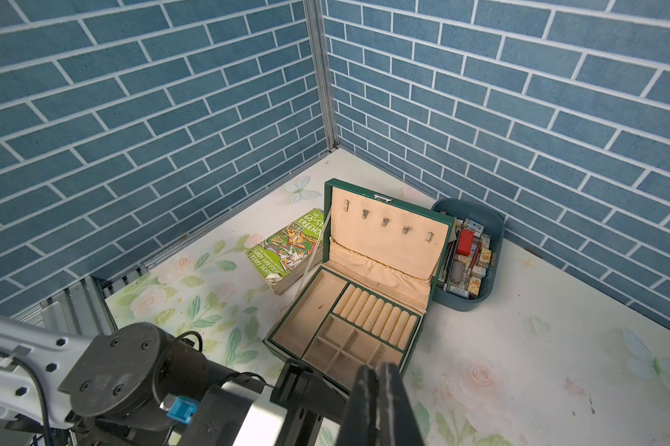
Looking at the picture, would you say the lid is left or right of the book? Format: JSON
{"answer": "right"}

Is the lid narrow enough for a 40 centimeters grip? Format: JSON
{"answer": true}

